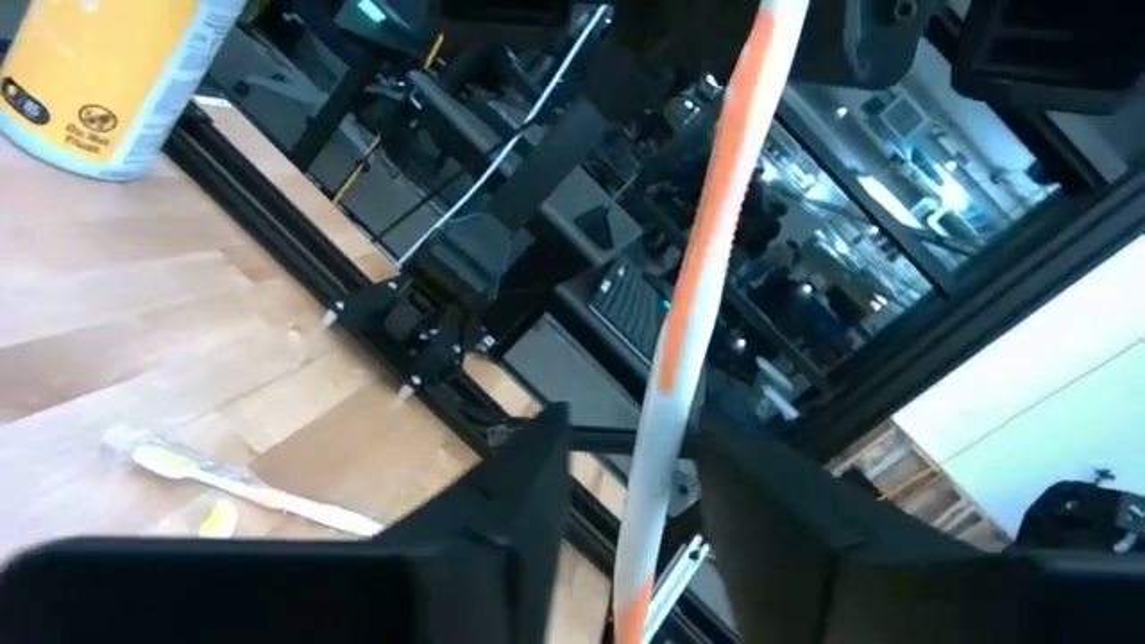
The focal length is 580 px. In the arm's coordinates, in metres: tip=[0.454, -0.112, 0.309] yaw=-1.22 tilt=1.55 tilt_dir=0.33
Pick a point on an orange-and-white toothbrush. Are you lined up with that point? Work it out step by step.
Orange-and-white toothbrush: pixel (705, 233)
Where the gripper would land if lowered straight down: (631, 428)
Offset right in the image ≈ -0.015 m (measured parallel to the ground, though from here the point appears right of the landing spot)
Offset up in the image ≈ 0.012 m
Image right, in the arm's axes = (cos(yaw), sin(yaw)) = (cos(-1.22), sin(-1.22)) = (0.344, -0.939)
Image up, in the arm's axes = (-sin(yaw), cos(yaw)) = (0.939, 0.344)
Move = offset right * image right + offset up * image up = -0.015 * (0.344, -0.939) + 0.012 * (0.939, 0.344) = (0.006, 0.018) m
New position = tip + move = (0.454, -0.112) + (0.006, 0.018) = (0.460, -0.094) m
Length of the move = sqrt(0.006^2 + 0.018^2) = 0.019 m
Lined up (within 0.02 m)? 0.019 < 0.02, so yes
